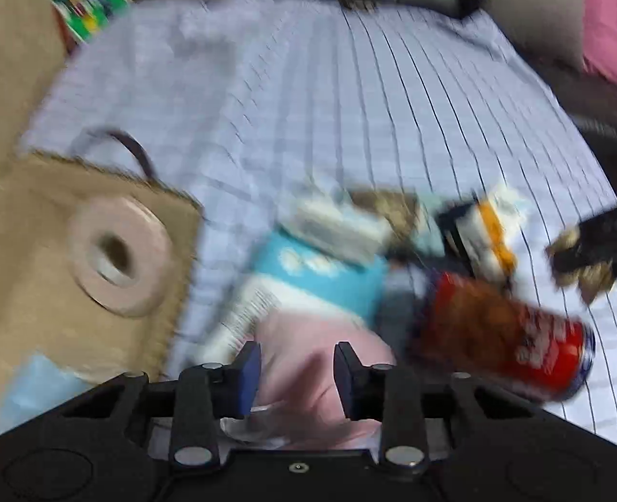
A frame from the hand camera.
1. What's the depth of the spot at (513, 19) in this frame?
75.8 cm
2. For the spot at (169, 391) and the spot at (38, 90), whose distance to the camera is larger?
the spot at (38, 90)
3. Determine the distance from the spot at (184, 139) to the spot at (38, 90).
42.3 cm
